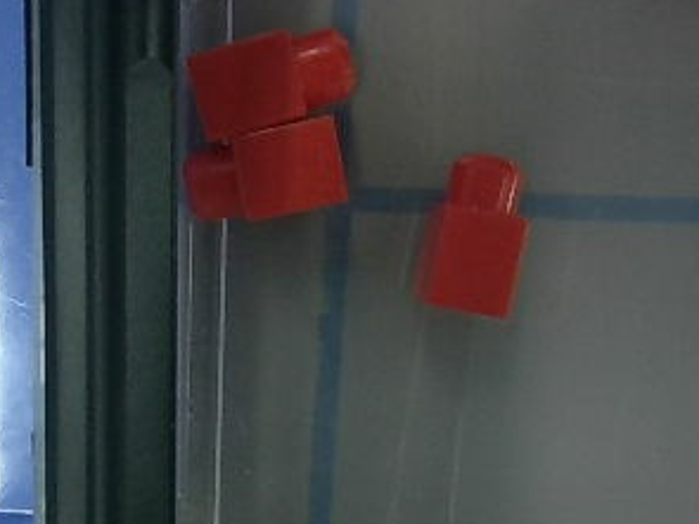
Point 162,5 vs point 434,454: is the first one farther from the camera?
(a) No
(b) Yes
a
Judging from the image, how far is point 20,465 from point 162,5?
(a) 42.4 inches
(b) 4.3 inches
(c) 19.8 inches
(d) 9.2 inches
d
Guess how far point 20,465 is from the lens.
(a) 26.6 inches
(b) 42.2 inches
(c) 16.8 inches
c
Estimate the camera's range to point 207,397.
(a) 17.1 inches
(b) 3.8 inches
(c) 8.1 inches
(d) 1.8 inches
a
